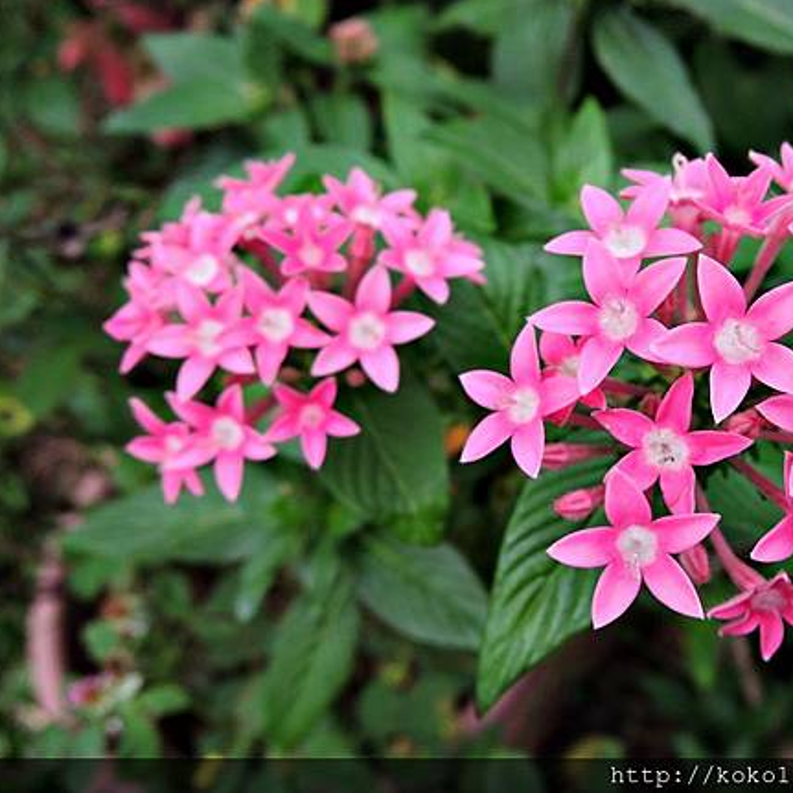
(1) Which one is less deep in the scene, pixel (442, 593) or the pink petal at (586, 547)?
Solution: pink petal at (586, 547)
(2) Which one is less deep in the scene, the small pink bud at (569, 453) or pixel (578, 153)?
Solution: small pink bud at (569, 453)
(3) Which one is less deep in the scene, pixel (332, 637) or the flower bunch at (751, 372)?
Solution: flower bunch at (751, 372)
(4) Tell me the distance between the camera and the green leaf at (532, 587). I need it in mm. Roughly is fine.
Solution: 157
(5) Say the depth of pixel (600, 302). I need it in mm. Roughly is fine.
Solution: 143
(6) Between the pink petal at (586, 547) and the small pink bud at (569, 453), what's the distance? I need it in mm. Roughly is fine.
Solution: 14
